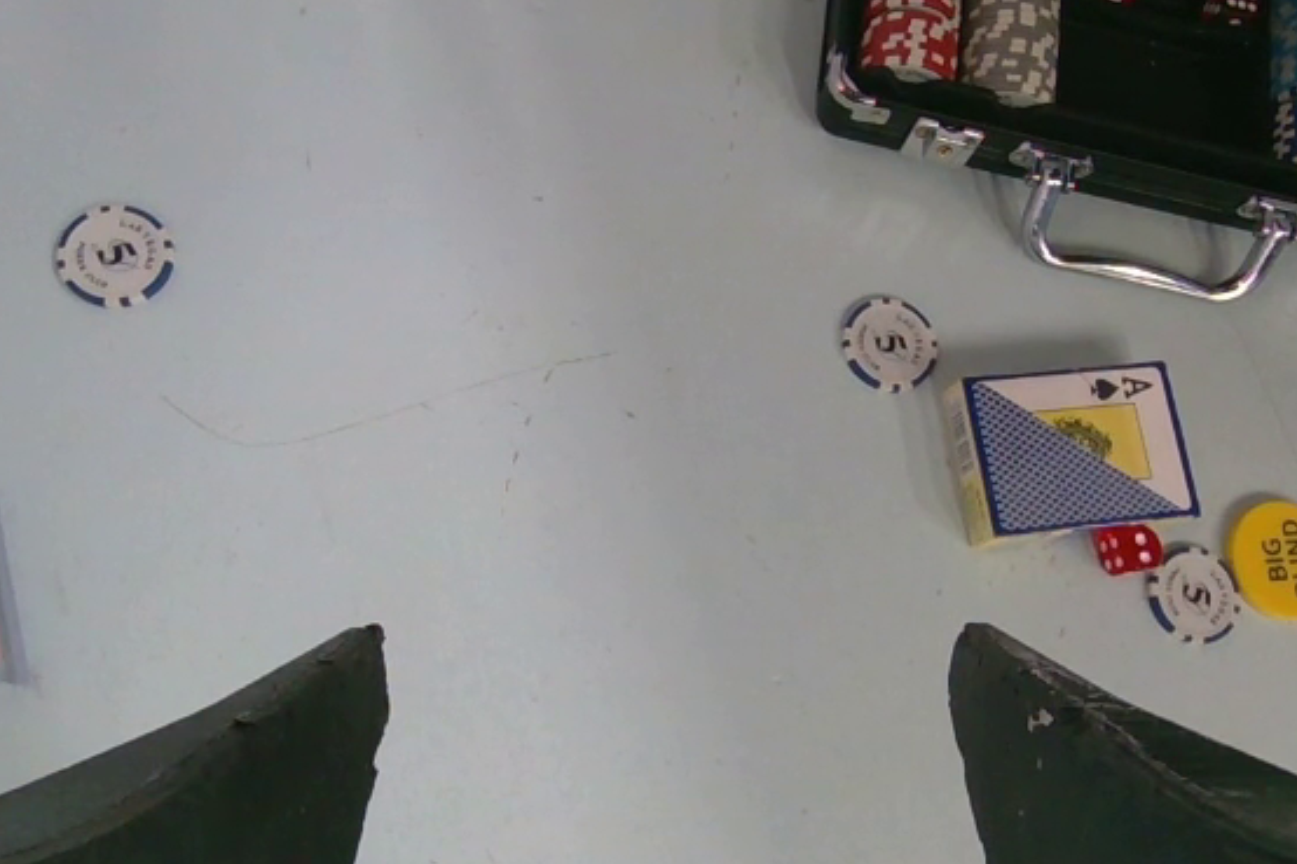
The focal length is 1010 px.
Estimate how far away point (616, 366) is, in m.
0.393
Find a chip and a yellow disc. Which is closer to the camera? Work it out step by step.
Chip: at (111, 254), depth ≈ 37.0 cm
Yellow disc: at (1284, 551), depth ≈ 41.8 cm
Depths: 37.0 < 41.8
Closer: chip
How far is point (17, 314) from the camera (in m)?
0.361
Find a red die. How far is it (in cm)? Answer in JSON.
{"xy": [1124, 542], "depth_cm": 40.5}
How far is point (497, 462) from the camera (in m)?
0.377
